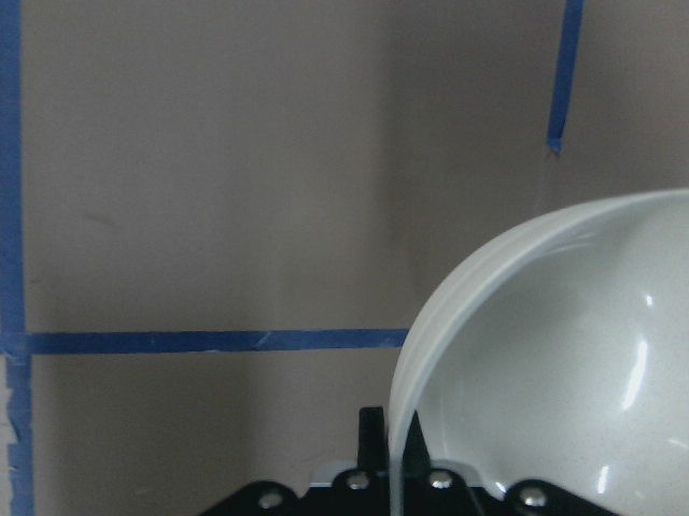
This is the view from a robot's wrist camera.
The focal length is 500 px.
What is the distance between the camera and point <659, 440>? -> Point <659, 440> sits about 19.0 cm away.
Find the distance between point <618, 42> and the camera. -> Depth: 25.8 cm.
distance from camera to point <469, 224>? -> The camera is 26.6 cm from point <469, 224>.
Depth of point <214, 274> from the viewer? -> I'd say 24.2 cm.
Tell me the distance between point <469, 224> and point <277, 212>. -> Close to 10.1 cm.
